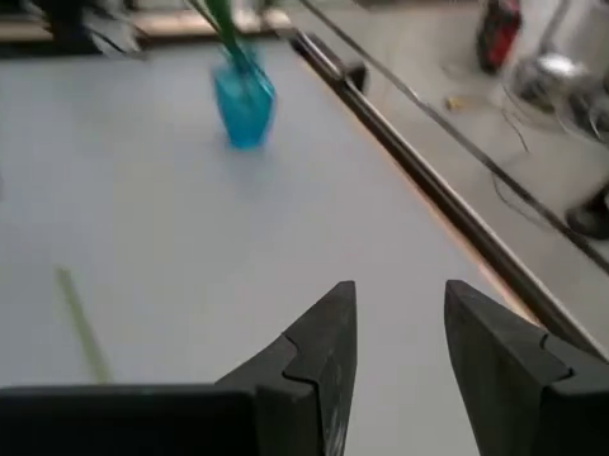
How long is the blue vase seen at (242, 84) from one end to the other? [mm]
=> Approximately 115 mm.
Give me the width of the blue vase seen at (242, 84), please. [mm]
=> Just about 74 mm.
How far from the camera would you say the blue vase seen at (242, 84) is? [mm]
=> It's 521 mm away.
